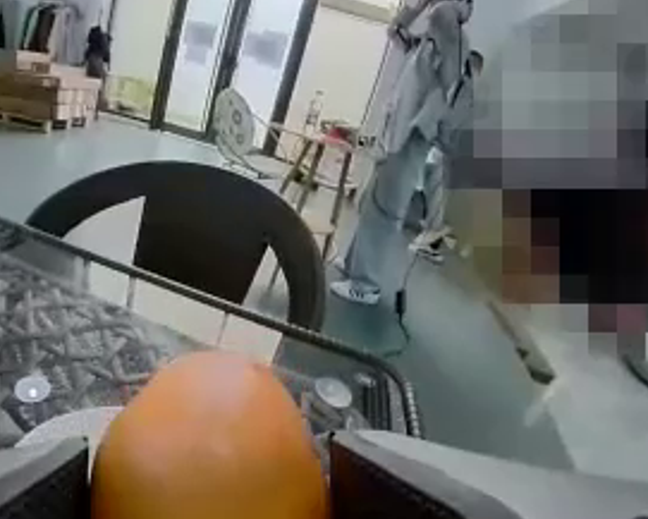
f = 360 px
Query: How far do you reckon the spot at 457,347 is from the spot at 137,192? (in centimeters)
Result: 185.0 centimeters
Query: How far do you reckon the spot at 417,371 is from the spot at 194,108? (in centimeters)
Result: 374.9 centimeters
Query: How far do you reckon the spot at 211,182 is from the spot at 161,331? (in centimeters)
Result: 46.6 centimeters
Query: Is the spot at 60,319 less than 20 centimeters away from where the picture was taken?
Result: no
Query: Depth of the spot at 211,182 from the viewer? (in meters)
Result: 0.691 meters
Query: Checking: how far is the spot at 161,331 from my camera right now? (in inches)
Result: 11.4 inches
